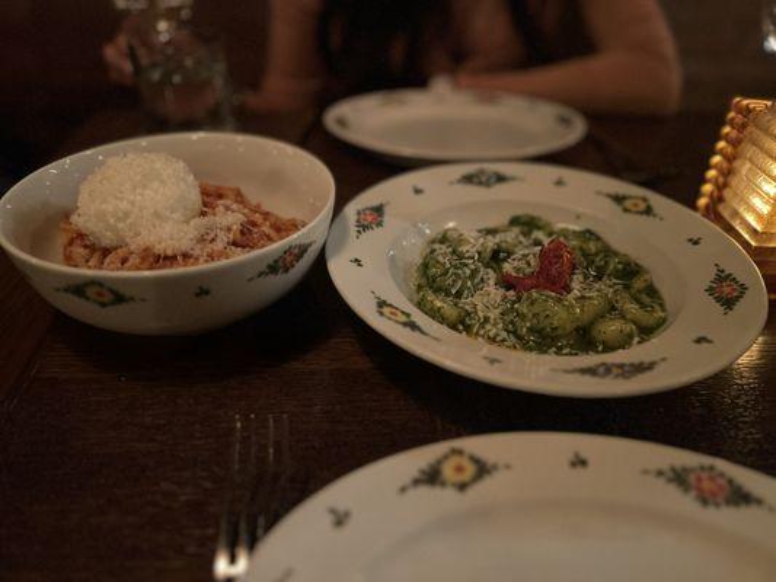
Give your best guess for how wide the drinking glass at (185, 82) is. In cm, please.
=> 8.8
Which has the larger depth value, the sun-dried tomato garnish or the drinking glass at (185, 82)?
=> drinking glass
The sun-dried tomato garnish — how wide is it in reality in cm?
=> 3.0
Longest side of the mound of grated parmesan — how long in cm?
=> 9.7
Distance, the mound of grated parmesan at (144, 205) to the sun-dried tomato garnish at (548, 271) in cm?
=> 24.1
